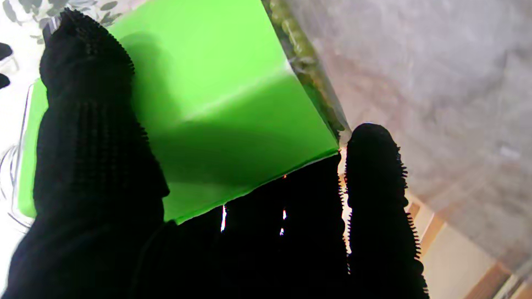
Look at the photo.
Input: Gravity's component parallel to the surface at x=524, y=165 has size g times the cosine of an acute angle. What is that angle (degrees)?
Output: around 90°
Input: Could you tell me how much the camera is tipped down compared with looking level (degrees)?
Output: around 0°
